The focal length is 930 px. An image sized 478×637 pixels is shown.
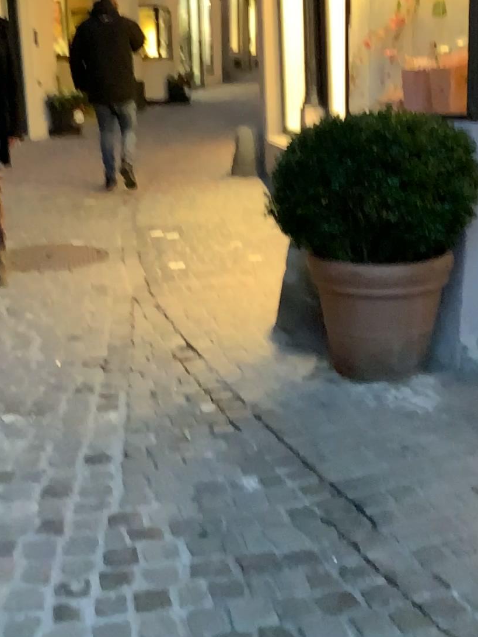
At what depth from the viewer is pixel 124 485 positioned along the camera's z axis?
2785mm

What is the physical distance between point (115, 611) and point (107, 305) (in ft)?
8.67

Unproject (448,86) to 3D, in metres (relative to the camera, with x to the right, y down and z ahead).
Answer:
(0.83, -0.92, 3.67)

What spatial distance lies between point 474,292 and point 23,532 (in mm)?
2031

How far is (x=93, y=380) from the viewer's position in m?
3.66

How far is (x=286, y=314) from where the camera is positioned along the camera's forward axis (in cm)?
426

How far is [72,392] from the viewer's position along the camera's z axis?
352 cm

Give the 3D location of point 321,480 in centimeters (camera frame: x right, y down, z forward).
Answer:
(24, 48, 281)

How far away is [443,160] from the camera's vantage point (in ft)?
10.8

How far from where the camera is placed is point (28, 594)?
7.31ft

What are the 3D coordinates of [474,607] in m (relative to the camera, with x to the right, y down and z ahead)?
(0.54, 0.66, 2.18)

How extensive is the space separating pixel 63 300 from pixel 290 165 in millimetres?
1889

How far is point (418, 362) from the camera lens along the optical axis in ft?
11.9

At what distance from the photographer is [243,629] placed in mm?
2097

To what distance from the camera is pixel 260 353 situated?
12.9 feet
